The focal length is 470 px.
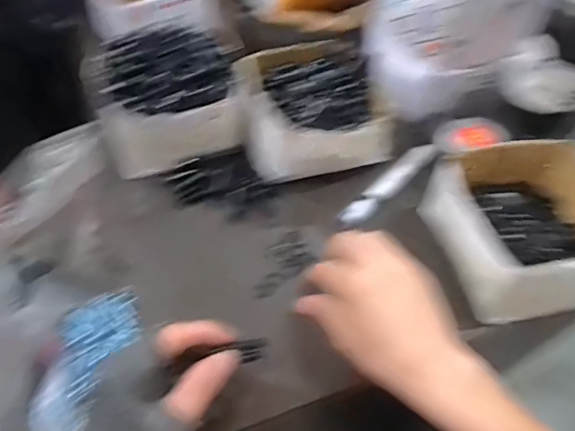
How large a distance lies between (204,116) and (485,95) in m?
0.311

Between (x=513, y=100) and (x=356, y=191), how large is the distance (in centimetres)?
19.2

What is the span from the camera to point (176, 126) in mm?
471

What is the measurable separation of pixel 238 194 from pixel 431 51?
0.260 m

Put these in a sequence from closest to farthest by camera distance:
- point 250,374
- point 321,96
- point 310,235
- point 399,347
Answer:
1. point 399,347
2. point 250,374
3. point 310,235
4. point 321,96

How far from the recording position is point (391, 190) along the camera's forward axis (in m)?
0.494

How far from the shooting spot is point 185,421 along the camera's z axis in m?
0.306

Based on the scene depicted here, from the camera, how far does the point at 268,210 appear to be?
1.569 ft

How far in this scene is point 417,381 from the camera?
32.9 cm

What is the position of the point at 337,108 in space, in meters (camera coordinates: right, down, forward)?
(0.053, -0.111, 0.496)

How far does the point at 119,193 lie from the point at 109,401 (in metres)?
0.498

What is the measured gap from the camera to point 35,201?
2.375ft

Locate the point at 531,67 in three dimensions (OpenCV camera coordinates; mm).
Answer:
(248, -150, 481)

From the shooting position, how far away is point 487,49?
0.503 m

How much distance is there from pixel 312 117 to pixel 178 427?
311 millimetres

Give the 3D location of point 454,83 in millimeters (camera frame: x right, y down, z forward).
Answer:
(186, -147, 527)

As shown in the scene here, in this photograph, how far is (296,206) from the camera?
481 millimetres

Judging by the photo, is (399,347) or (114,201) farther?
(114,201)

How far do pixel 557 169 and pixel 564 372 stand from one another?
61.1 cm

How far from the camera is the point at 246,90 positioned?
0.499 metres

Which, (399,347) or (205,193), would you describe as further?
(205,193)

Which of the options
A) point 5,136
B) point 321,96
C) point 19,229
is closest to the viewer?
point 321,96

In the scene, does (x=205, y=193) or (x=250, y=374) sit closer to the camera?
(x=250, y=374)
